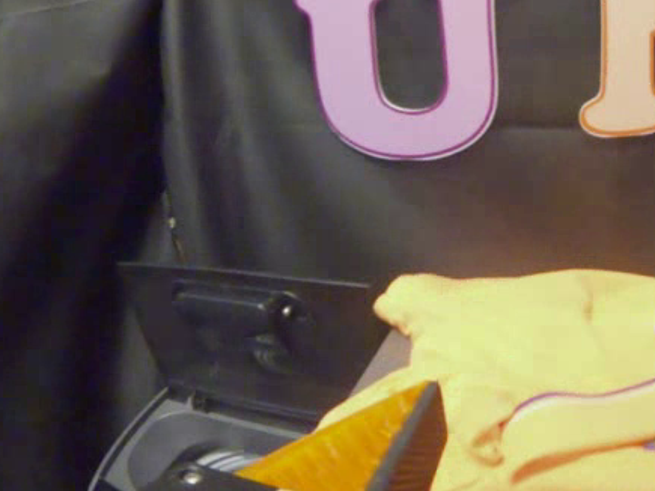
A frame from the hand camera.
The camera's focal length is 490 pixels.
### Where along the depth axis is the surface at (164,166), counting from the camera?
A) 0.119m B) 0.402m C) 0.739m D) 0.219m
C)

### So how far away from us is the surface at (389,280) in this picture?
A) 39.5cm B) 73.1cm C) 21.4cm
B)

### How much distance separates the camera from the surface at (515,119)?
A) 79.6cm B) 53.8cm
B)

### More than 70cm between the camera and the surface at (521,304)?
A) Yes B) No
B)

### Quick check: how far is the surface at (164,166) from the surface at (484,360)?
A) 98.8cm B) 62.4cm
B)

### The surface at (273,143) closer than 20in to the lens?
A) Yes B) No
B)

